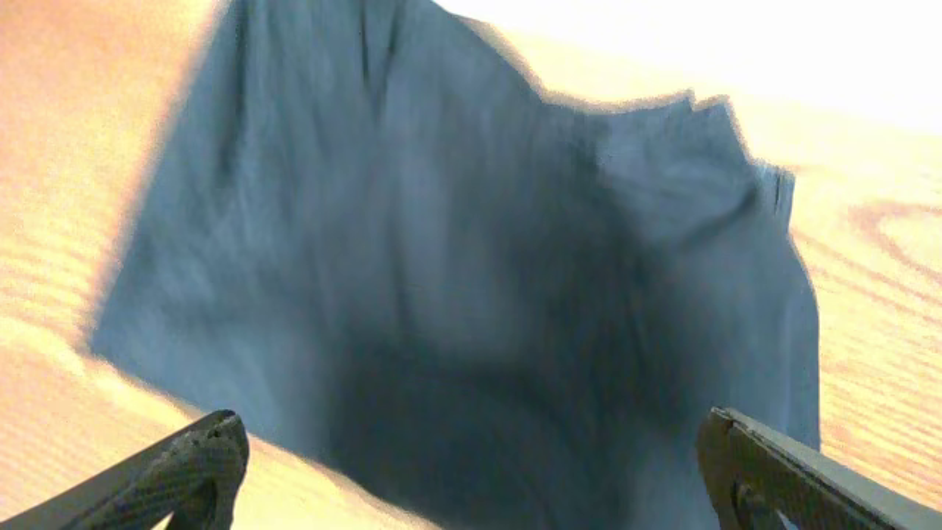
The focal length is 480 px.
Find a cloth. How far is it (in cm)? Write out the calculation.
Location: (465, 274)
Endpoints: (156, 166), (817, 396)
Size in the image = sqrt((817 - 156)^2 + (396 - 166)^2) = 700 px
True size ≈ 40.8 cm
Depth = focal length * true size / size in the image = 480 * 40.8 / 700 = 28.0 cm
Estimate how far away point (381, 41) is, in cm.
34.4
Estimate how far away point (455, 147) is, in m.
0.314
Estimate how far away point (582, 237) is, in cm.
28.3
